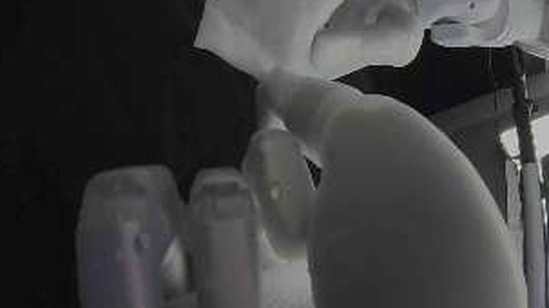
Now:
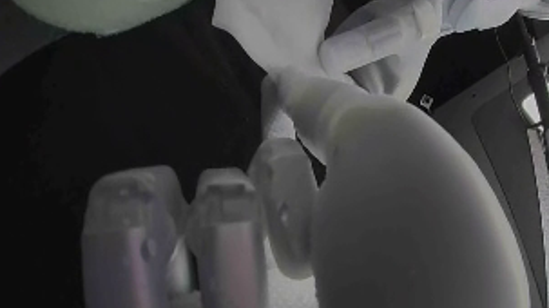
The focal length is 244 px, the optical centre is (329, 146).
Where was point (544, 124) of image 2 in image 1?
[522, 158]
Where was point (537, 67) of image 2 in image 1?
[523, 102]
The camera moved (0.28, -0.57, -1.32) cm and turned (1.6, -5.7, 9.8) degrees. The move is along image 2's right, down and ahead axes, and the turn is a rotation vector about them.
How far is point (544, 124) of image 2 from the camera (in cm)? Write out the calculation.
In image 1: (522, 158)
Lens distortion: too large to triangulate
Depth ≈ 47.6 cm
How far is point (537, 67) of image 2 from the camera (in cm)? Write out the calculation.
In image 1: (523, 102)
Lens distortion: too large to triangulate
Depth ≈ 49.9 cm
